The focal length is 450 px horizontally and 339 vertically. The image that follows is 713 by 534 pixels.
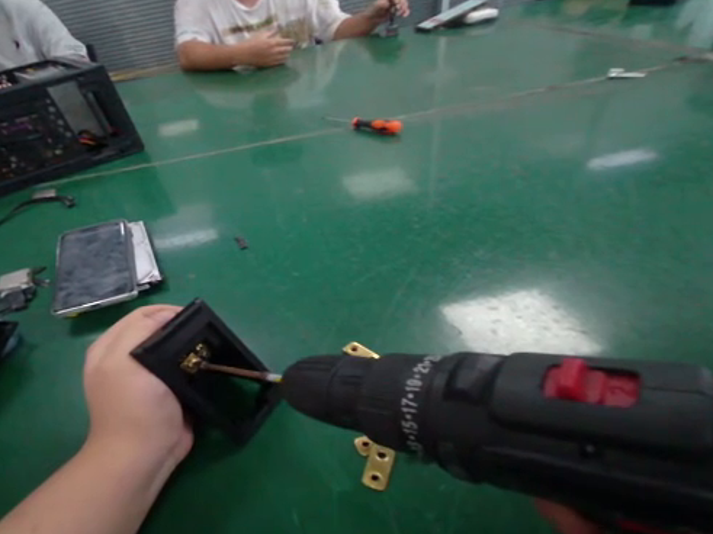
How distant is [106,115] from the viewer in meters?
0.699

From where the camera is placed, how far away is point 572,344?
0.336 meters

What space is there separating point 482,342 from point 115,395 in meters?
0.242

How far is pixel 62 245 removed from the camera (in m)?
0.429

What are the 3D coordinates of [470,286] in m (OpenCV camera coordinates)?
(0.088, 0.021, 0.398)

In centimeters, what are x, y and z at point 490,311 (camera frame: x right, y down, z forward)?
(9.6, 4.5, 37.1)

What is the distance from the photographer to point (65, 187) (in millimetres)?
633

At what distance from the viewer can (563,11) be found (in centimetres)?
163.9

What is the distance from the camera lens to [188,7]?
128.5 cm

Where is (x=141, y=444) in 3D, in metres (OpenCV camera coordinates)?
(-0.106, 0.118, 0.205)

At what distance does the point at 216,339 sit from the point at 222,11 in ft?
5.195

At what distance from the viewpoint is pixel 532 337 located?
1.126 feet

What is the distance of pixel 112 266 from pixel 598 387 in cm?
39.9

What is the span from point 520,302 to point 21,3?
168.2 cm

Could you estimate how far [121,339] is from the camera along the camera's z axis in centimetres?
22.2

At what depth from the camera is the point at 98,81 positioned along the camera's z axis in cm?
62.6
